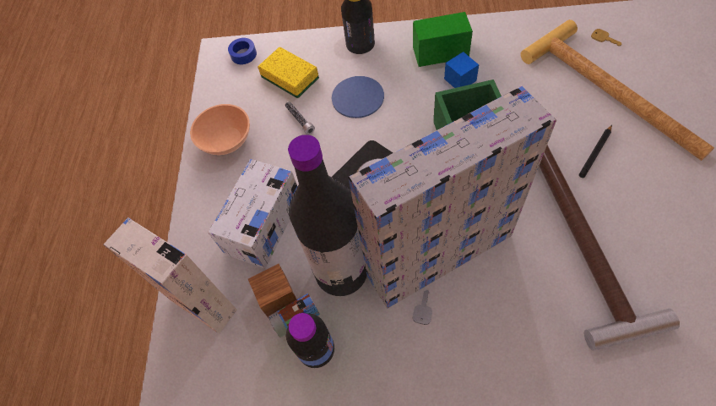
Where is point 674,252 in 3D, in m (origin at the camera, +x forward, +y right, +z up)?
(0.713, 0.435, -0.068)

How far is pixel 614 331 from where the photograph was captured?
2.106 feet

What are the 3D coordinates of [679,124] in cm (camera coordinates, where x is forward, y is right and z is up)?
(78.4, 48.6, 11.8)

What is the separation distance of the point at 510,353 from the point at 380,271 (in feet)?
0.694

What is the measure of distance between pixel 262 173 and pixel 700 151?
64.3 cm

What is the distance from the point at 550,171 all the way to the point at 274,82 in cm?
48.7

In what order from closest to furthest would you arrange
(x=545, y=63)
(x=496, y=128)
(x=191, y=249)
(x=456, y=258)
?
(x=496, y=128) < (x=456, y=258) < (x=191, y=249) < (x=545, y=63)

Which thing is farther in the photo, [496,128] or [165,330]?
[165,330]

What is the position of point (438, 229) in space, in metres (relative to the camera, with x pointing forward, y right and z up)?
(0.580, 0.090, -0.030)

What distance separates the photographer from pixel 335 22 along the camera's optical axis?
192.9 cm

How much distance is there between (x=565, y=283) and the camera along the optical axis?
0.704 metres

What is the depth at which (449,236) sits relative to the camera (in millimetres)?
615

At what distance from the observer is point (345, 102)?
89.0cm

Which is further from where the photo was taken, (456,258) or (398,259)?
(456,258)

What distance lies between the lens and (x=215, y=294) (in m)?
0.655

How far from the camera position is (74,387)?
134.3cm

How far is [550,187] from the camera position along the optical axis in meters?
0.762

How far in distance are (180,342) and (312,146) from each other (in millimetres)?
390

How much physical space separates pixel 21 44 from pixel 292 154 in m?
2.067

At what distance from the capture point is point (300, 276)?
74.4 cm

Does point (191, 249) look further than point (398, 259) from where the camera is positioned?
Yes

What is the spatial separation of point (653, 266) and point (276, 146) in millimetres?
587

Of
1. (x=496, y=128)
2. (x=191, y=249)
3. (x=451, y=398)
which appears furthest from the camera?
(x=191, y=249)
